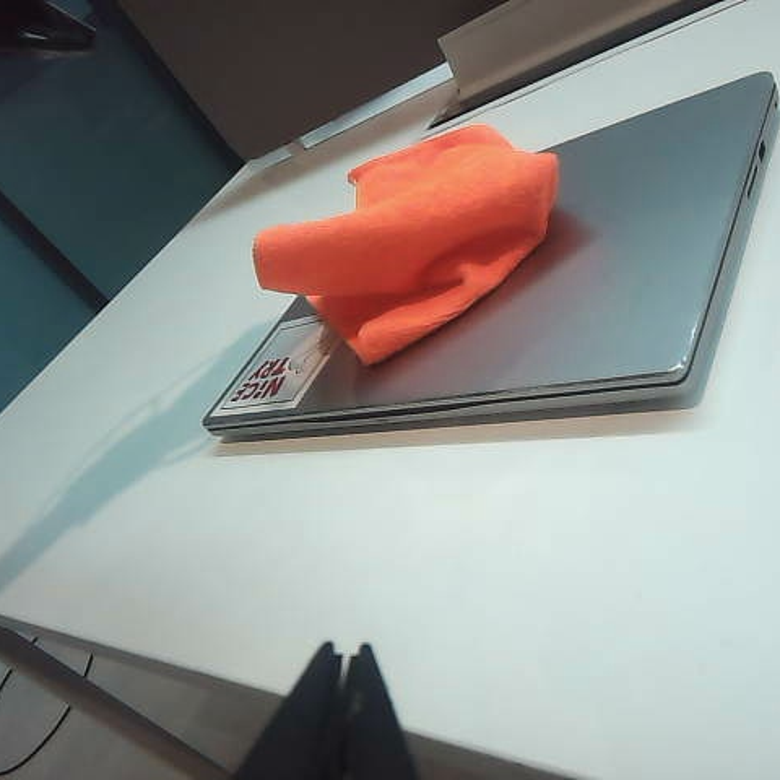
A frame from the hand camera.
**How far across, left or right, is the sticker from the jaws? In m, please.**
Left by 0.086 m.

**how far forward must the claw go to be level with the orange rag
In m, please.**
0.299 m.

**How much lateral travel brings the tool tip in line with the orange rag? In m, please.**
Right by 0.020 m.

**how far in front of the tool tip is the sticker, along the approach
In m, please.**
0.327 m.

